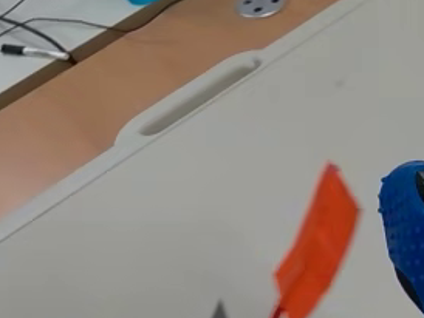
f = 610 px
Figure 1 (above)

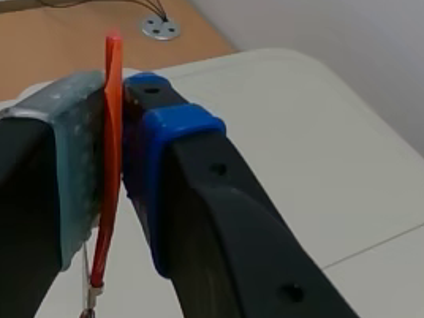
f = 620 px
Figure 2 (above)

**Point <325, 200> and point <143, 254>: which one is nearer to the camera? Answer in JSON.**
{"value": "point <143, 254>"}

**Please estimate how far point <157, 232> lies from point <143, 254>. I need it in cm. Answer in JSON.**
{"value_cm": 39.3}

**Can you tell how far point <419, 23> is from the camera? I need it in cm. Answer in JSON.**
{"value_cm": 75.0}

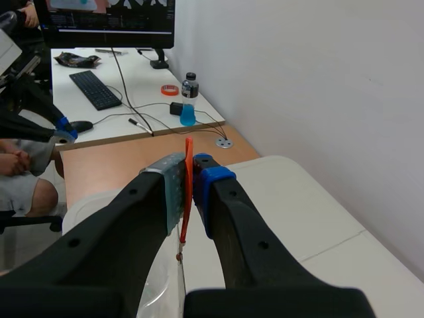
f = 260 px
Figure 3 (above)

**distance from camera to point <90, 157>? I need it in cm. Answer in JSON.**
{"value_cm": 90.5}

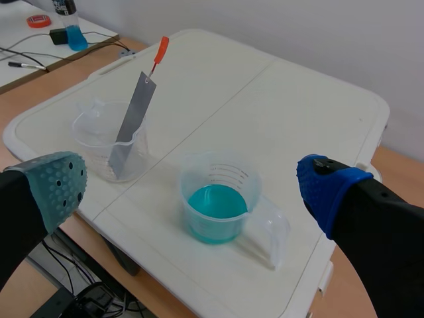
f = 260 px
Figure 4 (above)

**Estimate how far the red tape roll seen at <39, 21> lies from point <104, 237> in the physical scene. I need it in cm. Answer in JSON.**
{"value_cm": 122.3}

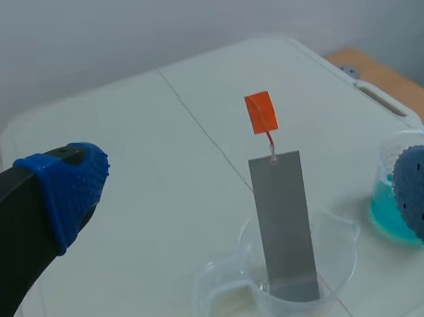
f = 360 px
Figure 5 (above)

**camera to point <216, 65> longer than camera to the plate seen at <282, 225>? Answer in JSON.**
{"value": true}

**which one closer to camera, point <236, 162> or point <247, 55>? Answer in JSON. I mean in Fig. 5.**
{"value": "point <236, 162>"}

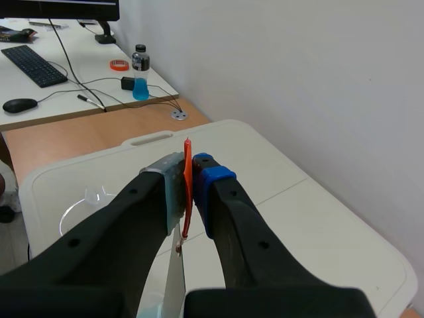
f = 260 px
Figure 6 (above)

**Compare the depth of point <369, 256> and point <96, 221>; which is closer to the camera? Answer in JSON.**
{"value": "point <96, 221>"}

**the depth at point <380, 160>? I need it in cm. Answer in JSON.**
{"value_cm": 60.2}

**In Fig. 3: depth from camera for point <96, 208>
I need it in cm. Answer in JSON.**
{"value_cm": 48.1}

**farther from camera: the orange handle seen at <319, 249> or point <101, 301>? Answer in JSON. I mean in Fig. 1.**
{"value": "point <101, 301>"}

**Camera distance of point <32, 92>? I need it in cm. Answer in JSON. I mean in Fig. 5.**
{"value_cm": 62.9}

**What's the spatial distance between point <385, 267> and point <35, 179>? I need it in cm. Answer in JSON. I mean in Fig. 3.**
{"value_cm": 117.9}

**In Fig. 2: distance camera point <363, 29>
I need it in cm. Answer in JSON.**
{"value_cm": 82.9}

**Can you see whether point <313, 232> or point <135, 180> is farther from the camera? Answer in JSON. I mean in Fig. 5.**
{"value": "point <135, 180>"}

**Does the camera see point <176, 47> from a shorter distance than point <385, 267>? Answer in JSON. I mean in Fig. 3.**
{"value": false}

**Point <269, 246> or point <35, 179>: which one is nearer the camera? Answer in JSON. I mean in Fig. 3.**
{"value": "point <269, 246>"}

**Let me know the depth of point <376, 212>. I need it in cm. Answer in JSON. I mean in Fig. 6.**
{"value_cm": 64.4}

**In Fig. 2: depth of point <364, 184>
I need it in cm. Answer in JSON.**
{"value_cm": 59.6}

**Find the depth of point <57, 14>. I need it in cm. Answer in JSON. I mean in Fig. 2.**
{"value_cm": 106.3}

